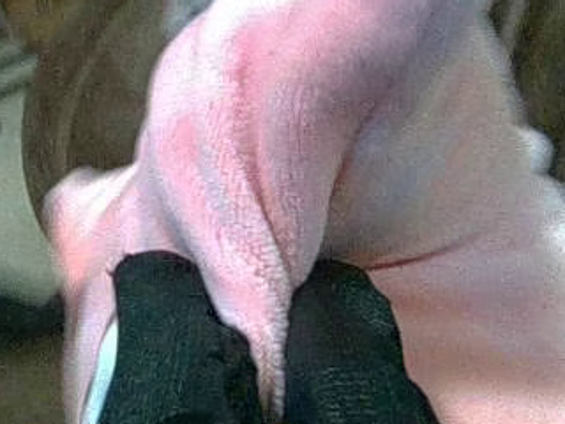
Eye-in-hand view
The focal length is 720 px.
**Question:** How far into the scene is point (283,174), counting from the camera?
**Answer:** 7.4 centimetres

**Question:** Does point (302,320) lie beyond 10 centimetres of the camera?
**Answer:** no

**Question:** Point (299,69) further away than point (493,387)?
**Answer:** no

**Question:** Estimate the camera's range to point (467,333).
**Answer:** 11.1 centimetres

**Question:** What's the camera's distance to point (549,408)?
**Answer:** 11.2 centimetres

